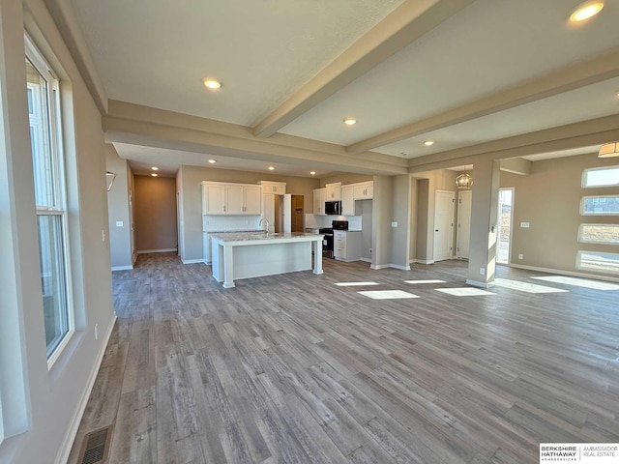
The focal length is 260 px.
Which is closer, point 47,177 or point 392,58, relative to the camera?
point 47,177

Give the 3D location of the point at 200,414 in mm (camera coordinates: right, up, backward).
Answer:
(-762, -1276, -1803)

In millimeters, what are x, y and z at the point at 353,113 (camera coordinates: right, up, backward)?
(587, 1580, -3434)

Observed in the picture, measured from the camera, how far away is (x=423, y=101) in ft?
10.1

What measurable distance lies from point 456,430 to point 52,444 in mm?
2306

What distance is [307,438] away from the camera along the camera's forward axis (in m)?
1.61

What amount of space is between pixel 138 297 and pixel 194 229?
11.0 ft

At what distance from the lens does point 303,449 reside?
154cm

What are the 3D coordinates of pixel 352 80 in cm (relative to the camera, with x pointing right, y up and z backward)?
(39, 136, -231)

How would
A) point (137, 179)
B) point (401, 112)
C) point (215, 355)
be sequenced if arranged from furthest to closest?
point (137, 179), point (401, 112), point (215, 355)

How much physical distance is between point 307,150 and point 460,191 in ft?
18.9

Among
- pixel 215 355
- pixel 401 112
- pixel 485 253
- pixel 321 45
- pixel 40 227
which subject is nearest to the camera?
pixel 40 227

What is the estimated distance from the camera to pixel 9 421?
1026 millimetres

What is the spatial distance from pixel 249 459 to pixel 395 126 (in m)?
4.16

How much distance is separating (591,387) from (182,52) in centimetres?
438

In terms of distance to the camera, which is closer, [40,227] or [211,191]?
[40,227]

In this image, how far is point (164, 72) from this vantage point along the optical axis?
2461 millimetres

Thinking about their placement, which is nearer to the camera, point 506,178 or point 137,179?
point 506,178

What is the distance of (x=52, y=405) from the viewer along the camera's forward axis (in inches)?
53.2

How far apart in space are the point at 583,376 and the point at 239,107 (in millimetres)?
4435

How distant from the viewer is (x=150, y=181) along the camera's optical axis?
8.95 metres

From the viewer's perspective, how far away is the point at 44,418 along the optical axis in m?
1.25

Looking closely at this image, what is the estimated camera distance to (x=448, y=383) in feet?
7.06
